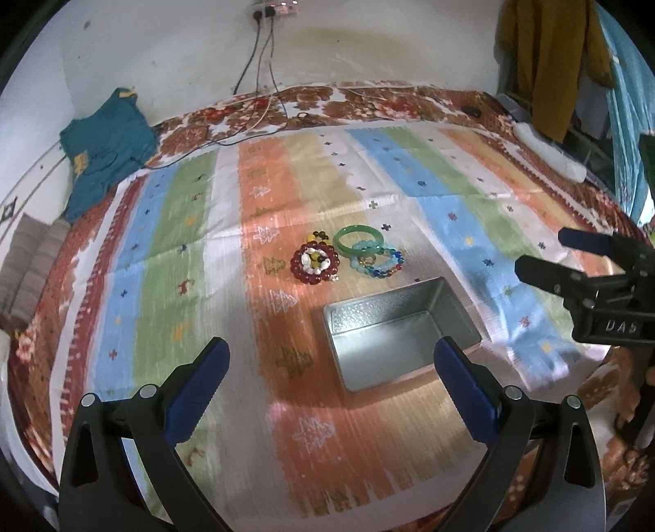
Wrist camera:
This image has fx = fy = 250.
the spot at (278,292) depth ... 322 millimeters
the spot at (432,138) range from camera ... 672 millimeters
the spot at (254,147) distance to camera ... 599 millimeters
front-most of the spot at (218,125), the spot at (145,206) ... The spot at (145,206)
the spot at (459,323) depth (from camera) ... 238 millimeters
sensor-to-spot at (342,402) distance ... 237 millimeters
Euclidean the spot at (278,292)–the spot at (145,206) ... 433 millimeters
